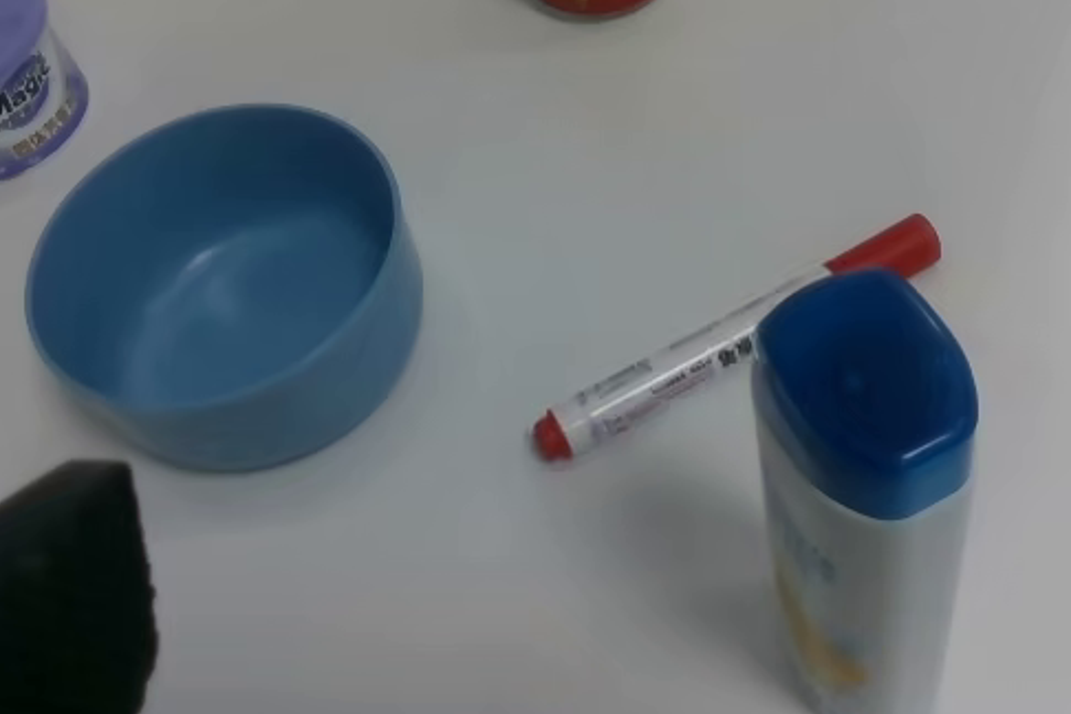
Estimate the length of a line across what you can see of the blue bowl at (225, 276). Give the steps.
Real size: about 11.5 cm
Edge pixels: (168, 124), (281, 460)
Size in the image = sqrt((281 - 168)^2 + (460 - 124)^2) = 354 px
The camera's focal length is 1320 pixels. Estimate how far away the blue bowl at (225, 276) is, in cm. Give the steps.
Distance from the camera = focal length * real size / size in the image = 1320 * 11.5 / 354 = 42.9 cm
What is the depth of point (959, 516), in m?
0.236
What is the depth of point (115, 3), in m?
0.549
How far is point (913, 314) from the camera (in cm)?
22.8
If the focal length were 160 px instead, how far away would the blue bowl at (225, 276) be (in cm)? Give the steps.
Distance from the camera = focal length * real size / size in the image = 160 * 11.5 / 354 = 5.2 cm
